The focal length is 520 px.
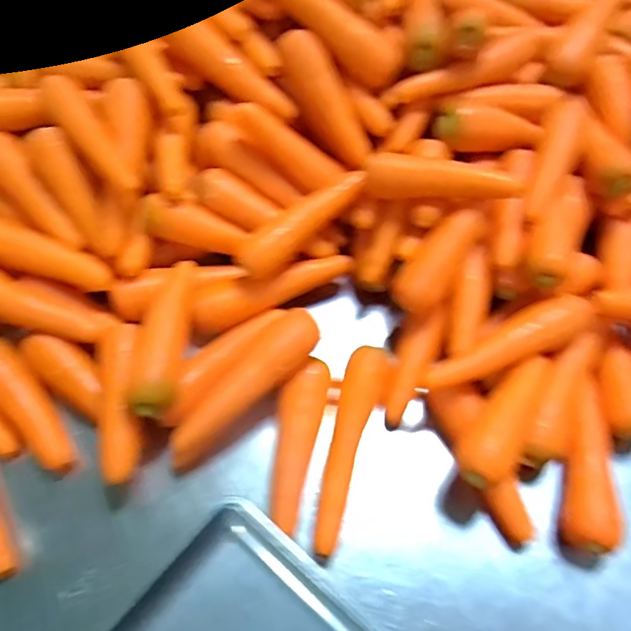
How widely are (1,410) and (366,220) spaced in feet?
1.327

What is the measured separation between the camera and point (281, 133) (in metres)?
0.566

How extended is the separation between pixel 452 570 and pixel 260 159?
448mm

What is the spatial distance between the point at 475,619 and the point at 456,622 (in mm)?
17

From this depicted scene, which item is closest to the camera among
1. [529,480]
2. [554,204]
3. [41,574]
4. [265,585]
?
[265,585]

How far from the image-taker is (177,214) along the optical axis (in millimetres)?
547

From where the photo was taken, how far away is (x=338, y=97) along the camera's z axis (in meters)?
0.587

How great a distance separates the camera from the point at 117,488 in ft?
1.534

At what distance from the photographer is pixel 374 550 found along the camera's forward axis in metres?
0.461

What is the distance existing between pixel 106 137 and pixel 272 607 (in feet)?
1.515

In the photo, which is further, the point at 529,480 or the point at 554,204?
the point at 554,204

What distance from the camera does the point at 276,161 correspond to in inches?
22.32

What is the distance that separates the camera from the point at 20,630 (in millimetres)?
417

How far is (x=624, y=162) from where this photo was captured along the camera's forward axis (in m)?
0.557

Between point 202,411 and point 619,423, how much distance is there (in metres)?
0.386

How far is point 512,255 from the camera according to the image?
1.676ft

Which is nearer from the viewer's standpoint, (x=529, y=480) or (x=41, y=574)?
(x=41, y=574)

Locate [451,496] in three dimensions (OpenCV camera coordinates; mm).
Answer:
(124, 166, 473)

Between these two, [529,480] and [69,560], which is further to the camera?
[529,480]

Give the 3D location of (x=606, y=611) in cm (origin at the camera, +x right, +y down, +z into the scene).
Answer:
(24.4, 24.8, 43.2)

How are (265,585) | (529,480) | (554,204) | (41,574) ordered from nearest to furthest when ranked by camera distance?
1. (265,585)
2. (41,574)
3. (529,480)
4. (554,204)

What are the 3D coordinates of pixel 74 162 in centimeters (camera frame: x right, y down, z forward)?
(-25.4, -16.1, 54.4)

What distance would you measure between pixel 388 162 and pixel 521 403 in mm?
261
